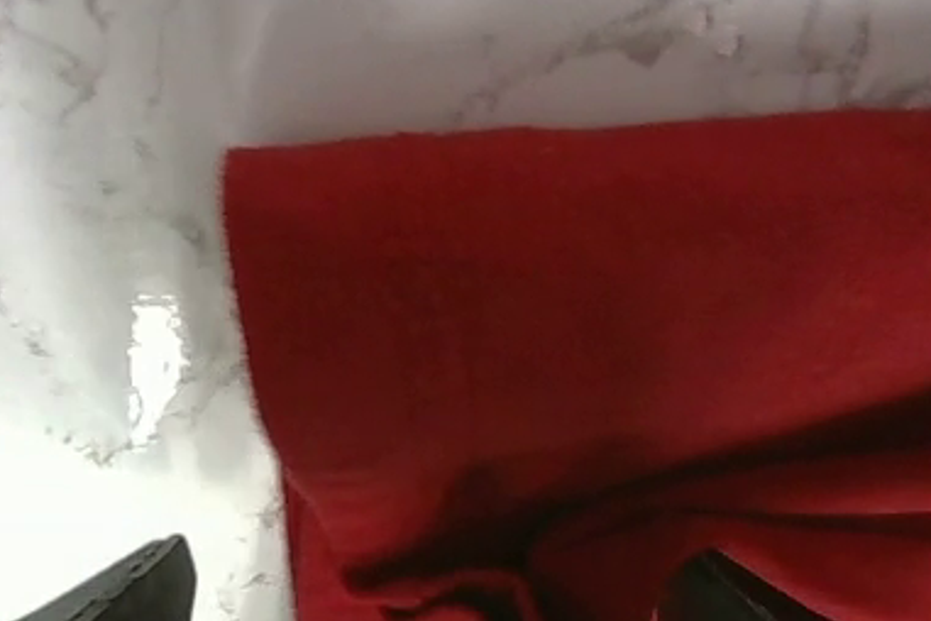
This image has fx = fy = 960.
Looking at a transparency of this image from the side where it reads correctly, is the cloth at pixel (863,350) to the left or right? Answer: right
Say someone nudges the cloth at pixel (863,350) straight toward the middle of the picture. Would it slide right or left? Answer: left
